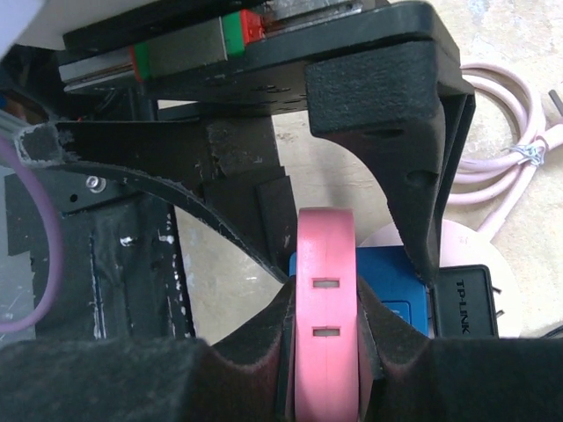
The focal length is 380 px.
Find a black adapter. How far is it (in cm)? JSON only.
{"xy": [463, 305], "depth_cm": 16.2}
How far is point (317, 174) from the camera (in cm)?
27.0
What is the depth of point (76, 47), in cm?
8.3
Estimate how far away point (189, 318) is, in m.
0.260
